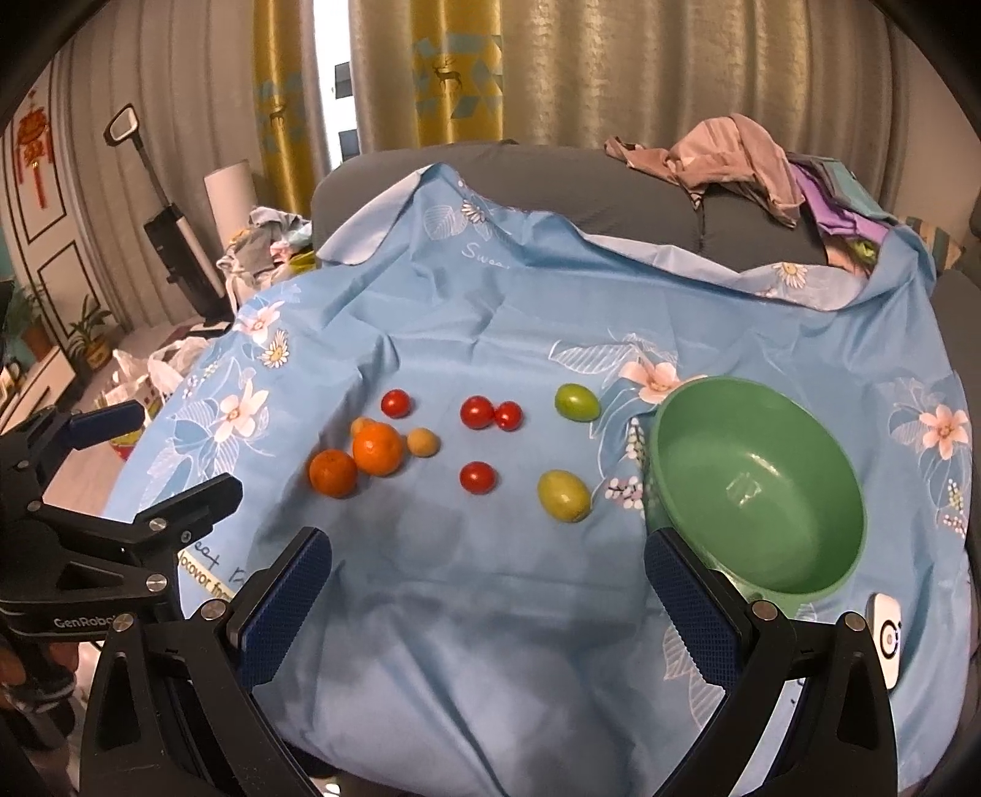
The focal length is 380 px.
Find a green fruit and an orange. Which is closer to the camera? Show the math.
Green fruit: at (563, 496), depth ≈ 27.5 cm
Orange: at (379, 446), depth ≈ 30.6 cm
Comparison: 27.5 < 30.6
Answer: green fruit
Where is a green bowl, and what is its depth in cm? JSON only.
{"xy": [751, 480], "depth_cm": 29.2}
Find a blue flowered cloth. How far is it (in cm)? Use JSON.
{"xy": [482, 645], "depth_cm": 21.6}
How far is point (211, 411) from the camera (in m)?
0.382
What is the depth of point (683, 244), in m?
0.544
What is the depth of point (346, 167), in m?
0.629
